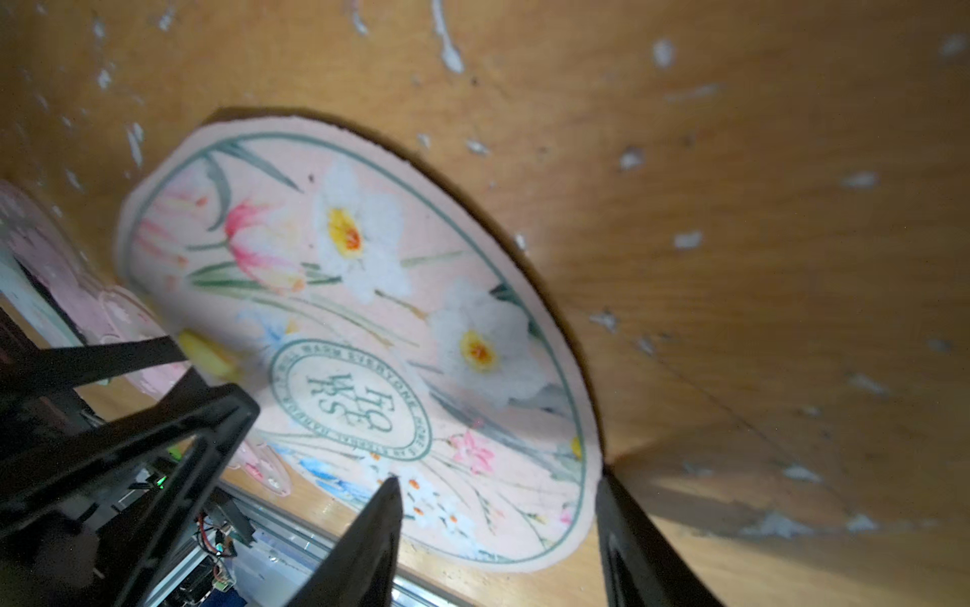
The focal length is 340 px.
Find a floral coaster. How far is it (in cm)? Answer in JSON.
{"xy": [367, 314], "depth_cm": 10.2}
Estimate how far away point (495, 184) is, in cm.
6.8
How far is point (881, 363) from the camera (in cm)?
5.3
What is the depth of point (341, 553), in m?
0.069
